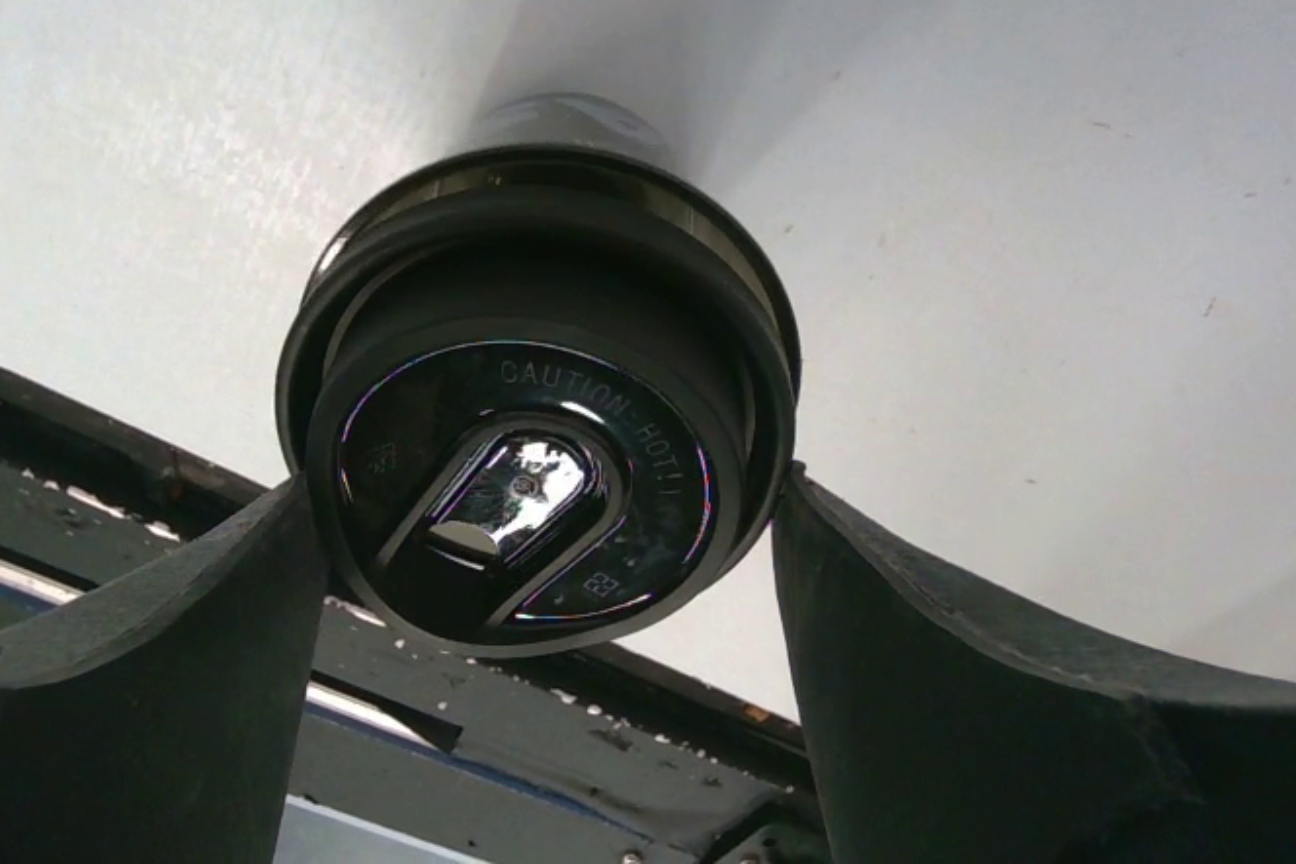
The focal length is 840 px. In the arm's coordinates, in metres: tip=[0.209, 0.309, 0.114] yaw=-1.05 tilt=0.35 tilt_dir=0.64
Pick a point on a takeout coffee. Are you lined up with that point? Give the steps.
Takeout coffee: pixel (537, 457)
Going straight down, the gripper lands at: (552, 491)
Offset right in the image: about -0.001 m
Offset up in the image: about 0.016 m
Image right, in the arm's axes = (cos(yaw), sin(yaw)) = (cos(-1.05), sin(-1.05)) = (0.498, -0.867)
Image up, in the arm's axes = (-sin(yaw), cos(yaw)) = (0.867, 0.498)
Move = offset right * image right + offset up * image up = -0.001 * (0.498, -0.867) + 0.016 * (0.867, 0.498) = (0.013, 0.009) m
Target = tip + move = (0.209, 0.309) + (0.013, 0.009) = (0.222, 0.318) m
Distance to move = sqrt(0.013^2 + 0.009^2) = 0.016 m
Lined up (within 0.02 m)? 0.016 < 0.02, so yes
